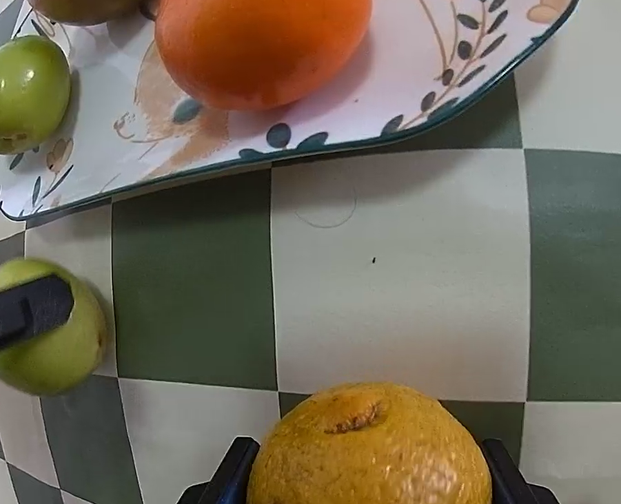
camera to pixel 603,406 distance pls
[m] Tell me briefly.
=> 0.096m or so.
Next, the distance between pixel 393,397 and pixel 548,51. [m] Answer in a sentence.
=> I'd say 0.114m.
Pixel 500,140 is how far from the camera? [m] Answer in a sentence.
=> The camera is 0.113m from pixel 500,140.
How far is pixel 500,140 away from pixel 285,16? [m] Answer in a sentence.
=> That's roughly 0.069m.
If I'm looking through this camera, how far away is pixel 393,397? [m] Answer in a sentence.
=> Its depth is about 0.088m.
